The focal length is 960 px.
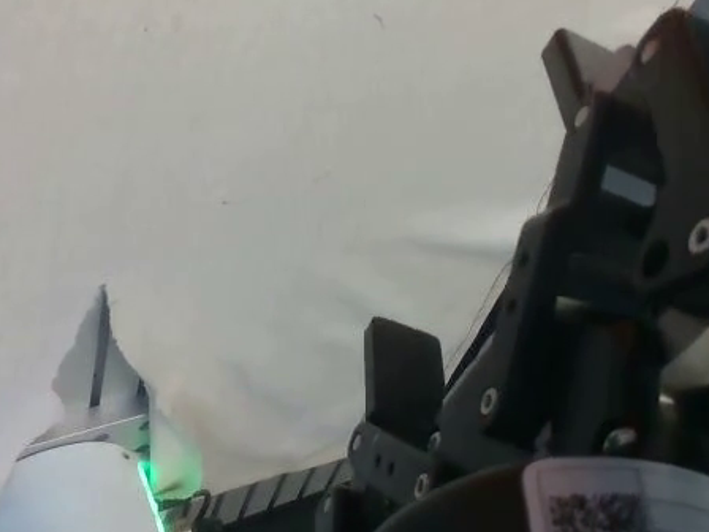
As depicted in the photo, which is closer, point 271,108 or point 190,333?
point 271,108

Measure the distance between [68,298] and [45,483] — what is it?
182 millimetres

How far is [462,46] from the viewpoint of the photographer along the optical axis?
2.152 feet

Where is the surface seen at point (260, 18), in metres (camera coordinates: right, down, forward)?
(-0.053, -0.139, 0.555)

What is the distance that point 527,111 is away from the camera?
29.55 inches

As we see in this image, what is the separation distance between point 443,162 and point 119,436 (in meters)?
0.354

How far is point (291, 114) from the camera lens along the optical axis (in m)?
0.629

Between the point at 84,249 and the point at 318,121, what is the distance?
6.89 inches

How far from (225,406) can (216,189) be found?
30.3 cm

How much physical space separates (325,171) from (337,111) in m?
0.057

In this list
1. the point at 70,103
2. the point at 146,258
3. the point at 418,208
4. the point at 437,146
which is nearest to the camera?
the point at 70,103

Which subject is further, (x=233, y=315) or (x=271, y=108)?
(x=233, y=315)

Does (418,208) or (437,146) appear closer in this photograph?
(437,146)

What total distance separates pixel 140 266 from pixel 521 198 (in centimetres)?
34.8

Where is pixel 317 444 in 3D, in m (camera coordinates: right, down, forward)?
(-0.041, 0.198, 1.057)

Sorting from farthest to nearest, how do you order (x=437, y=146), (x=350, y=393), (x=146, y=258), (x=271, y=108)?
(x=350, y=393) > (x=437, y=146) > (x=146, y=258) > (x=271, y=108)

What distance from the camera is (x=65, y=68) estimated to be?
52.1cm

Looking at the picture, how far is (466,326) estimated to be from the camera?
100.4 centimetres

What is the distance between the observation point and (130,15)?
1.686ft

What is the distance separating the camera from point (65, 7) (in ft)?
1.616

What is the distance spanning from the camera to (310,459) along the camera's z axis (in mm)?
1084

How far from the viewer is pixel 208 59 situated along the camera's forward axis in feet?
1.839

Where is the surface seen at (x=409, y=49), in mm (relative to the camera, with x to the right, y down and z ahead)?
(35, -139, 633)
